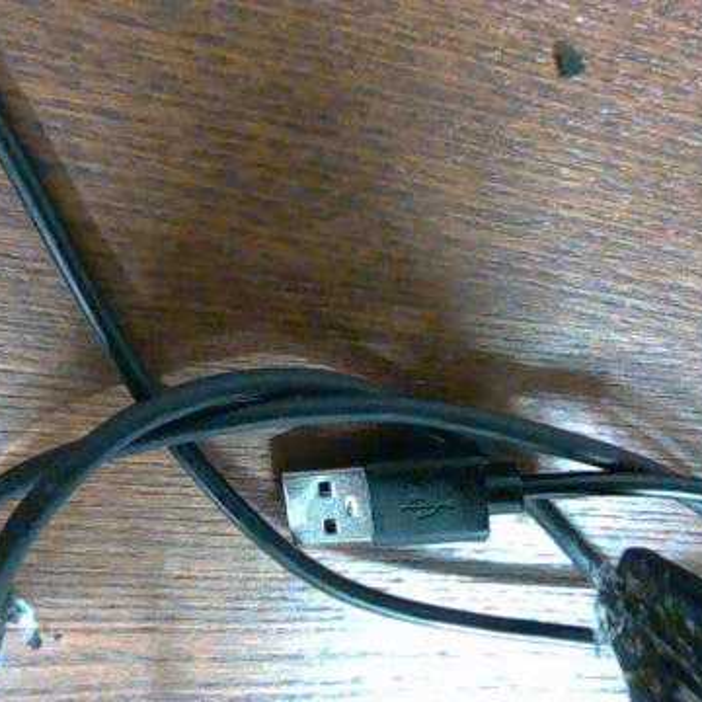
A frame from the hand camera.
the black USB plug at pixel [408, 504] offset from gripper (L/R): 0.6 in to the right
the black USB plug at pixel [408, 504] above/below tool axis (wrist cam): 0.4 in up
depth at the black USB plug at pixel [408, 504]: 3.8 in
